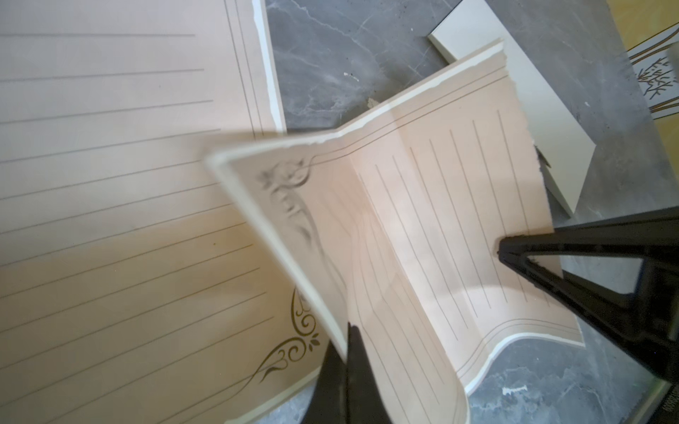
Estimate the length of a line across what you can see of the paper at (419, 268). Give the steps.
Real size ≈ 17.9 cm
Edges: (360, 116), (468, 392)
Size in the image = √((468 - 360)² + (392 - 116)²) = 296 px
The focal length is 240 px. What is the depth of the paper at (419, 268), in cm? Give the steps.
Distance from the camera = focal length · real size / size in the image = 240 · 17.9 / 296 = 14.5 cm
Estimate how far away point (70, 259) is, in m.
0.100
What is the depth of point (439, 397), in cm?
13.8
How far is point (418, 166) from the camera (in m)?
0.135
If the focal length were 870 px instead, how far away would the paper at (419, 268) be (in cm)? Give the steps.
Distance from the camera = focal length · real size / size in the image = 870 · 17.9 / 296 = 52.6 cm
